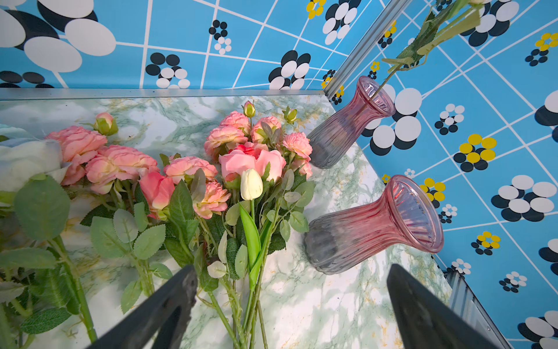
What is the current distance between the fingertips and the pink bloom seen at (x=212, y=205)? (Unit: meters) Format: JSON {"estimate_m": 0.230}
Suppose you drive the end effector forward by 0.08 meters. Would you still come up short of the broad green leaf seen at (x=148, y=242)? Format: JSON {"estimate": true}
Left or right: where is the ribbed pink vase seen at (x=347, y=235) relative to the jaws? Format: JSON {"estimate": "right"}
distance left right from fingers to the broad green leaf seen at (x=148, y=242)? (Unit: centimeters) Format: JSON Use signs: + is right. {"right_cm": -17.6}
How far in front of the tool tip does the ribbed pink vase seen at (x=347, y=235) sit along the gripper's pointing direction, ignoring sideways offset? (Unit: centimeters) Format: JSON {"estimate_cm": 16.4}
